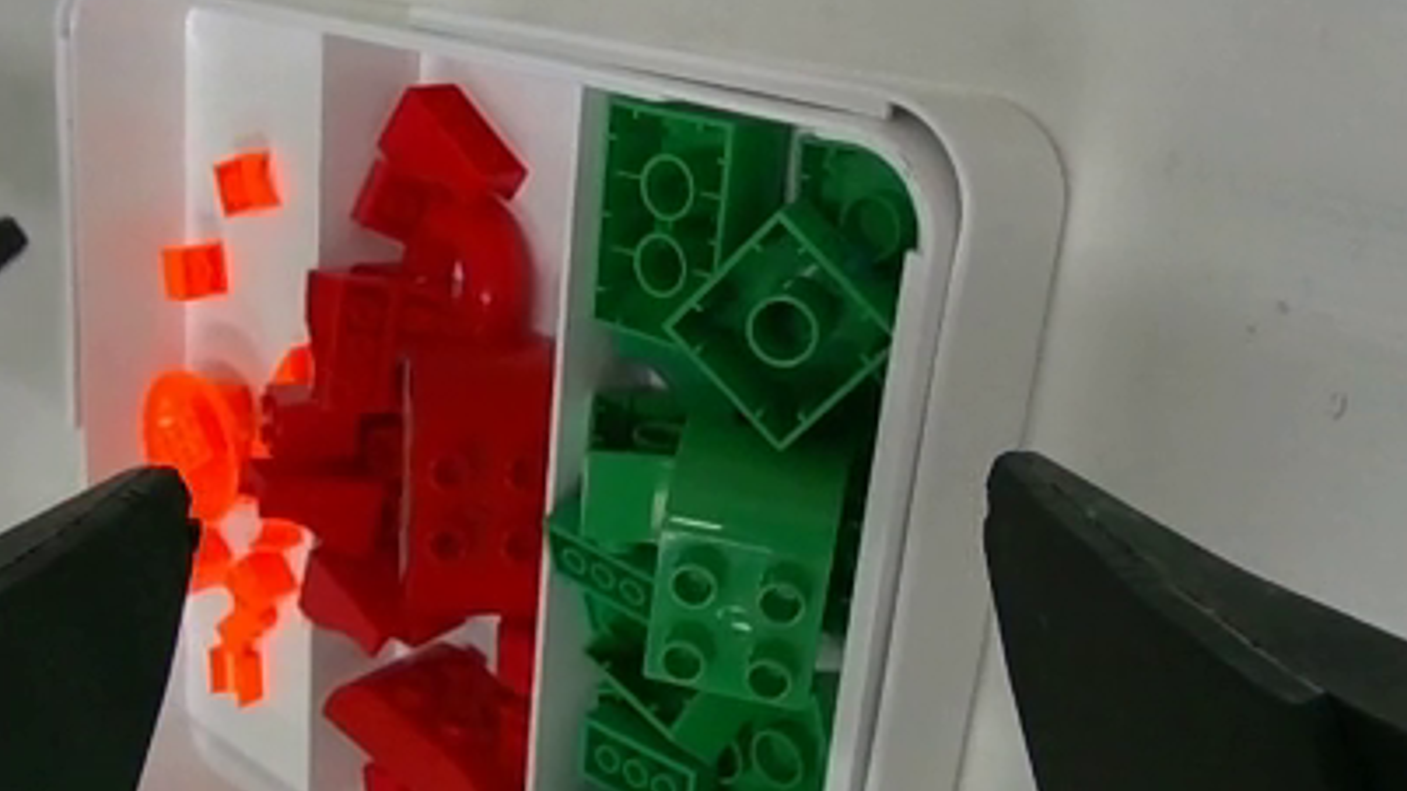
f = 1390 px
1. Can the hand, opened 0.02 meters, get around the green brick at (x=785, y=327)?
nope
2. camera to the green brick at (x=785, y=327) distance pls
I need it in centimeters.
Roughly 25.6 centimeters.
